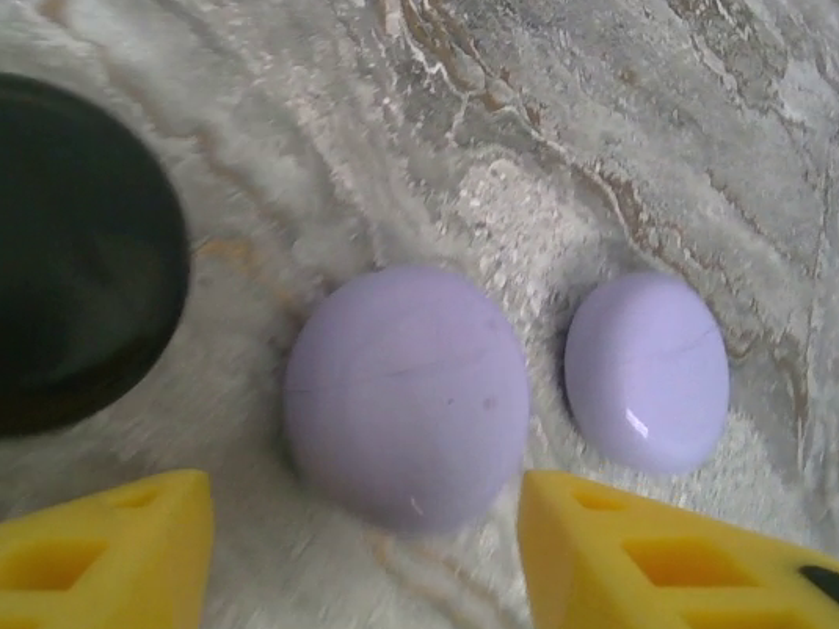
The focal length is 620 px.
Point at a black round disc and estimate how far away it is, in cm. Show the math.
Location: (19, 242)
Opposite edges: (18, 77), (18, 435)
Span in pixels = 435 - 77 = 358 px
Physical span ≈ 4.8 cm
Depth = focal length * physical span / span in pixels = 620 * 4.8 / 358 = 8.3 cm
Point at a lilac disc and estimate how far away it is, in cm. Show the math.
Location: (408, 383)
Opposite edges: (407, 265), (407, 532)
Span in pixels = 532 - 265 = 267 px
Physical span ≈ 4.8 cm
Depth = focal length * physical span / span in pixels = 620 * 4.8 / 267 = 11.1 cm
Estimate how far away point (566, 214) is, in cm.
16.6
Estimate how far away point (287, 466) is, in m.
0.115
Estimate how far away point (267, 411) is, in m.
0.114
